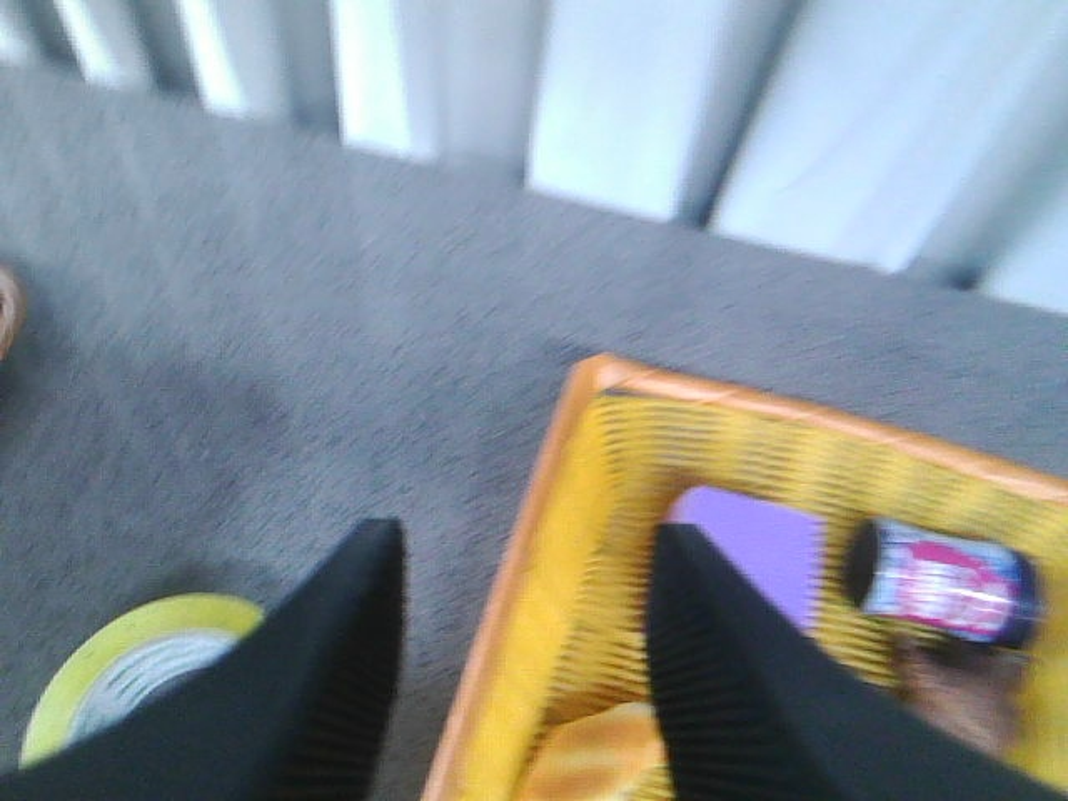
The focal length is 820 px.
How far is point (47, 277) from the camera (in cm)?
48.1
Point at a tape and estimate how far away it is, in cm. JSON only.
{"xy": [151, 649], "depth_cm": 37.3}
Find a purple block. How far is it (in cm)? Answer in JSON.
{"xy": [773, 543], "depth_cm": 37.2}
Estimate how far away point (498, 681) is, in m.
0.331
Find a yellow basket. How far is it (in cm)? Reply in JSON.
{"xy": [639, 434], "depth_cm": 42.0}
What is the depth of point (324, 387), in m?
0.466
